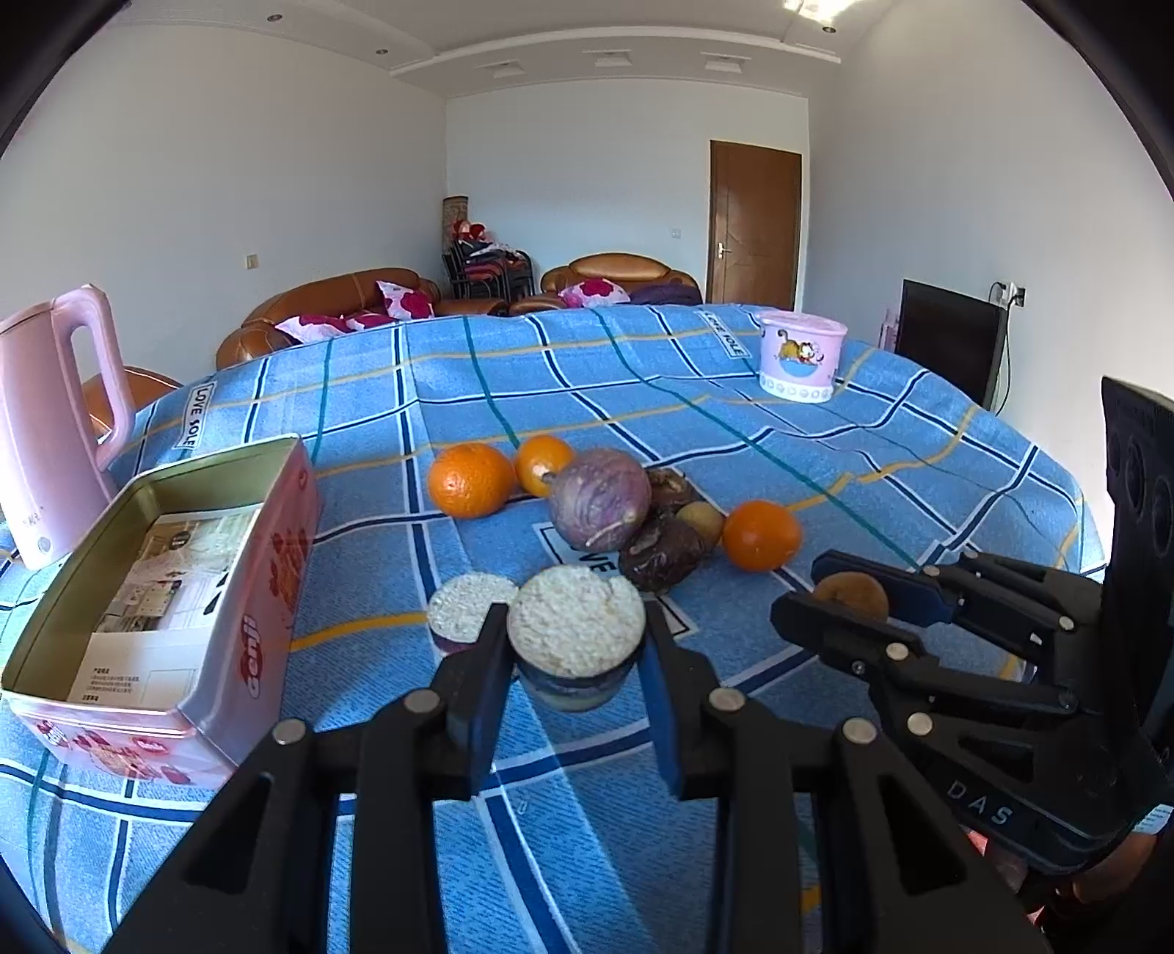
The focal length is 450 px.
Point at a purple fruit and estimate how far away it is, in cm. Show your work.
Location: (599, 500)
Endpoints: (595, 447), (605, 553)
Size in pixels = √((605 − 595)² + (553 − 447)²) = 106 px
Physical size ≈ 4.7 cm
Distance from the camera = focal length × physical size ÷ size in pixels = 450 × 4.7 ÷ 106 = 20.0 cm
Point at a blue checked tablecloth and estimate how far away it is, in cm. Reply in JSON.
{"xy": [881, 456], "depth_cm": 29.6}
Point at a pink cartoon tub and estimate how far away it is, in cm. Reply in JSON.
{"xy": [798, 357], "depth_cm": 39.5}
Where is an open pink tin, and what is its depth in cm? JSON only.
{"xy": [243, 558], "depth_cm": 13.8}
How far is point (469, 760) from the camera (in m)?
0.07
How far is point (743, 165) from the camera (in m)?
3.10
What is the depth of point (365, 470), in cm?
28.9
